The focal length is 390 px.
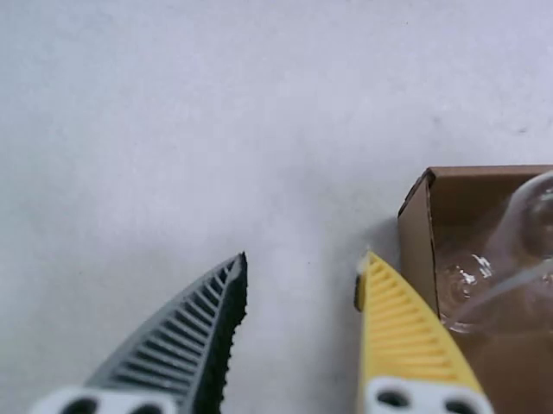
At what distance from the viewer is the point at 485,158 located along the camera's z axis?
21.4 cm

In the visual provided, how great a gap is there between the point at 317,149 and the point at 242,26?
0.10 meters

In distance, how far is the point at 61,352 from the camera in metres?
0.19

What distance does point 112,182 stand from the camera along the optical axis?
21.3 cm

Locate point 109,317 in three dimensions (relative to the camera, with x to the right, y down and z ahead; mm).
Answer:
(-77, 56, 191)

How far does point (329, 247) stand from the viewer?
199 millimetres

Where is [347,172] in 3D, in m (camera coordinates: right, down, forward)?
(0.043, -0.017, 0.212)

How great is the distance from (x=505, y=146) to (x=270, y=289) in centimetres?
15.0

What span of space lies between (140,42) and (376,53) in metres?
0.14

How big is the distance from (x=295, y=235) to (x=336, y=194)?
0.104 ft

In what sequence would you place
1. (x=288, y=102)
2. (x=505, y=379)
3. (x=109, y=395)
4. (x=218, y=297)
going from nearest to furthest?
(x=109, y=395) < (x=218, y=297) < (x=505, y=379) < (x=288, y=102)

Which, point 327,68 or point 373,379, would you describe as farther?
point 327,68

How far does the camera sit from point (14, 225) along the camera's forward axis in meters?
0.21

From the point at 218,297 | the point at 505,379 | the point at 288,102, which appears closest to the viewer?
the point at 218,297

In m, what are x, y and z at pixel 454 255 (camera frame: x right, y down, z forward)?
(0.088, 0.025, 0.186)

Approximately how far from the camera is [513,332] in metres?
0.17

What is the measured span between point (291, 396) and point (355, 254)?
0.238 ft

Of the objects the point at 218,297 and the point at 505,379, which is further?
the point at 505,379

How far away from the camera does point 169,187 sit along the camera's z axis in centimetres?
21.1

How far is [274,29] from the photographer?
0.24 meters

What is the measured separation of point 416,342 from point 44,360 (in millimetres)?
173

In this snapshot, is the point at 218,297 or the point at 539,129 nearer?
the point at 218,297

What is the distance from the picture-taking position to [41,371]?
7.25 inches
